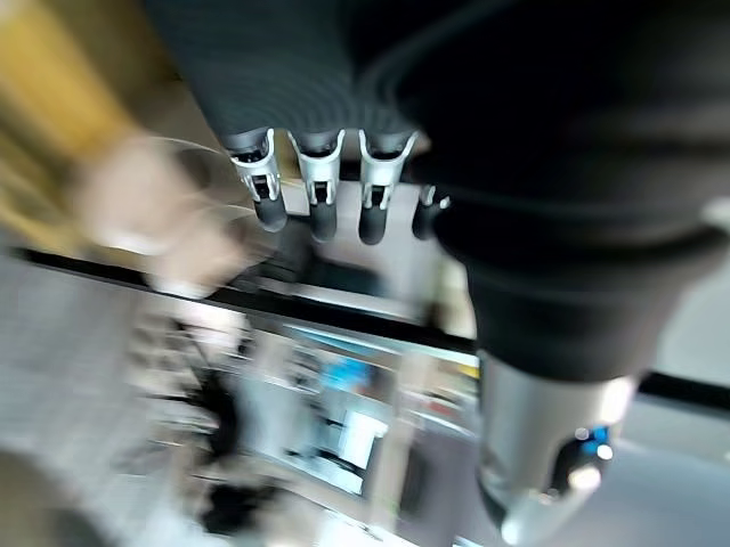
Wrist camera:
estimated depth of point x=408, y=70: 5 centimeters
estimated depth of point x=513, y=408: 9 centimeters
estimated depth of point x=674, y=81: 4 centimeters
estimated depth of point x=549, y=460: 10 centimeters
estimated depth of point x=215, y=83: 6 centimeters
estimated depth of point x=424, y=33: 4 centimeters
